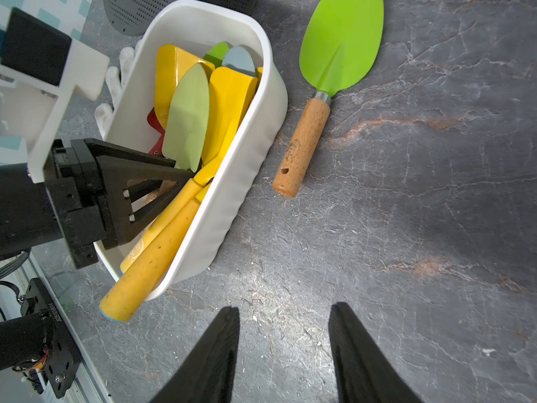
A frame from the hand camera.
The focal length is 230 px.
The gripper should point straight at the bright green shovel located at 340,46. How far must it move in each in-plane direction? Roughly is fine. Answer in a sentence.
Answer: The horizontal and vertical correction to target the bright green shovel located at 340,46 is 2 in to the right and 4 in up.
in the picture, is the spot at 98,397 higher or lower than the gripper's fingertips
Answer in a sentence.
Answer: In the picture, the spot at 98,397 appears lower than the gripper's fingertips.
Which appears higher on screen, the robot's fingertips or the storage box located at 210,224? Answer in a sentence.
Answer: In the 2D image, the storage box located at 210,224 appears higher than the robot's fingertips.
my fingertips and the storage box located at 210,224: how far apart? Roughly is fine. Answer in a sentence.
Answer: The straight-line distance between the gripper tips and the storage box located at 210,224 is 5 in.
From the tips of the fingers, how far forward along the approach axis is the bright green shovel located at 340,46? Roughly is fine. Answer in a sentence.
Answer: Along the tool axis, the bright green shovel located at 340,46 sits beyond the tool tip by 7 in.
